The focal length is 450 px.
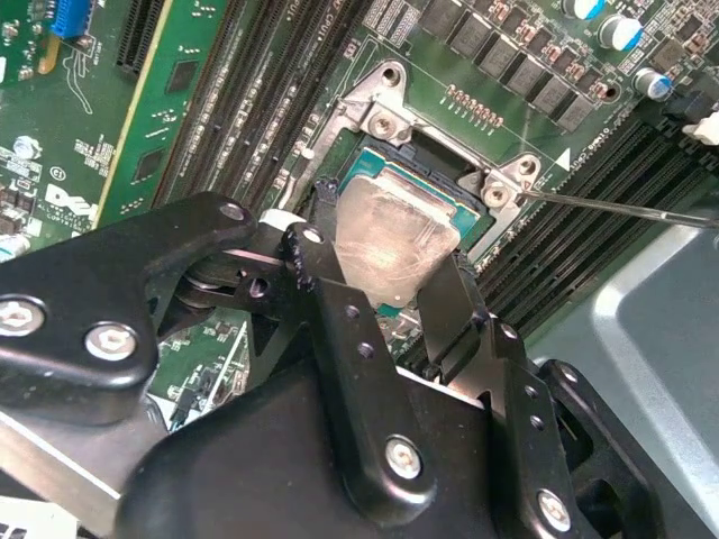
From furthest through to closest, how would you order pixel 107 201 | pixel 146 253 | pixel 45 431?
pixel 107 201
pixel 146 253
pixel 45 431

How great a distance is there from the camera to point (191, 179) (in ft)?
0.503

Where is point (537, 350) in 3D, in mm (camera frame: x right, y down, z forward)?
(80, 37, 198)

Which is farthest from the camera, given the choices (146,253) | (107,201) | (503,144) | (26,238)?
(26,238)

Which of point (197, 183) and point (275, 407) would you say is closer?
point (275, 407)

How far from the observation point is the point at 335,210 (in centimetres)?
13.2

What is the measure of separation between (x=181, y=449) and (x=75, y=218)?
0.146m

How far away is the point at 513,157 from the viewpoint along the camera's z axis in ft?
0.494

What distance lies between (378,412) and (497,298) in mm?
129

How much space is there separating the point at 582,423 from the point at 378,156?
0.297ft

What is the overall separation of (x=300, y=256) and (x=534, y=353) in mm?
141

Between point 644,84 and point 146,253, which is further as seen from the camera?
point 644,84

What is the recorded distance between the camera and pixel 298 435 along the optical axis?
0.064m

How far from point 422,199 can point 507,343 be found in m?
0.052

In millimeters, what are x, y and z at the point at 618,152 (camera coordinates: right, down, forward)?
(88, -39, 148)

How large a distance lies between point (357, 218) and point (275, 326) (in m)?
0.050

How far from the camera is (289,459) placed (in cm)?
6.0

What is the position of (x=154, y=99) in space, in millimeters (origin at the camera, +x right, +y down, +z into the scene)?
(-53, -44, 115)

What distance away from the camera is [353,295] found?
0.091 m

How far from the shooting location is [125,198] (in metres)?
0.134

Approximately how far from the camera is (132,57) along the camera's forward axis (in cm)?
12.6

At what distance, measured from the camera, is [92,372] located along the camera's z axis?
0.182 feet

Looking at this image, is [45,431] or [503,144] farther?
[503,144]
